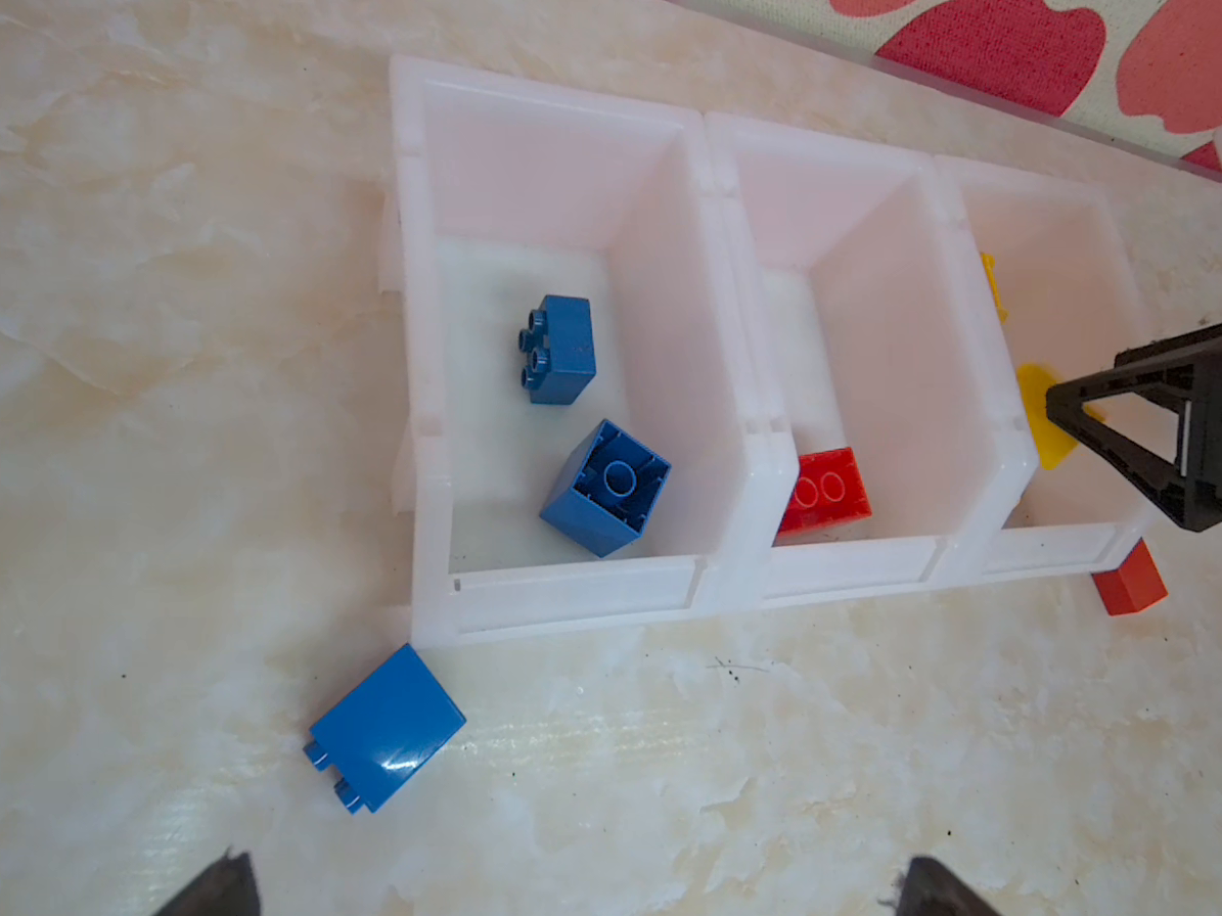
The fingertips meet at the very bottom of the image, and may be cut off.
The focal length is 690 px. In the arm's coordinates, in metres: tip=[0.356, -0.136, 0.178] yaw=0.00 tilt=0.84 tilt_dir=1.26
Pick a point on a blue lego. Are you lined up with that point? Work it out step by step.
Blue lego: at (387, 742)
Spot straight below the gripper: (416, 802)
Offset right in the image ~ -0.014 m
Offset up in the image ~ 0.018 m
Image right, in the arm's axes = (cos(yaw), sin(yaw)) = (cos(0.00), sin(0.00)) = (1.000, 0.000)
Image up, in the arm's axes = (-sin(yaw), cos(yaw)) = (0.000, 1.000)
Move = offset right * image right + offset up * image up = -0.014 * (1.000, 0.000) + 0.018 * (0.000, 1.000) = (-0.014, 0.018) m
Goal = tip + move = (0.356, -0.136) + (-0.014, 0.018) = (0.342, -0.118) m
Distance to move = sqrt((-0.014)**2 + 0.018**2) = 0.023 m
Lined up (within 0.02 m)? 0.023 >= 0.02, so no
